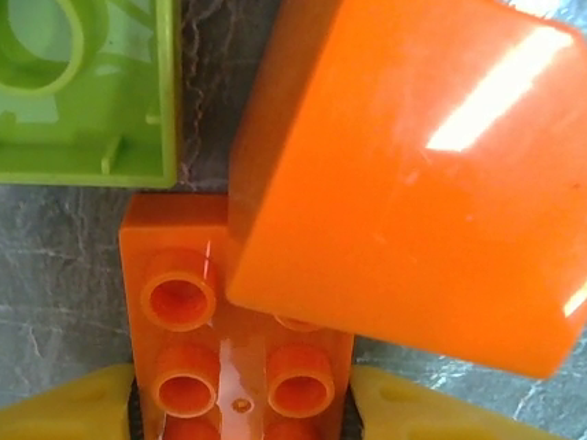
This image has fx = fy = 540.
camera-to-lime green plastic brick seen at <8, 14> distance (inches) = 2.2
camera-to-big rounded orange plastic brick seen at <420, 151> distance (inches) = 1.6
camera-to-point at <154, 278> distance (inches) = 2.5
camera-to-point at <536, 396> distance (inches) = 4.0
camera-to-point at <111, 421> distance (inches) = 2.7
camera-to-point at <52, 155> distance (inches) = 2.3
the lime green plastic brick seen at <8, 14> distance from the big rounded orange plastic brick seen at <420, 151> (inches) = 1.8
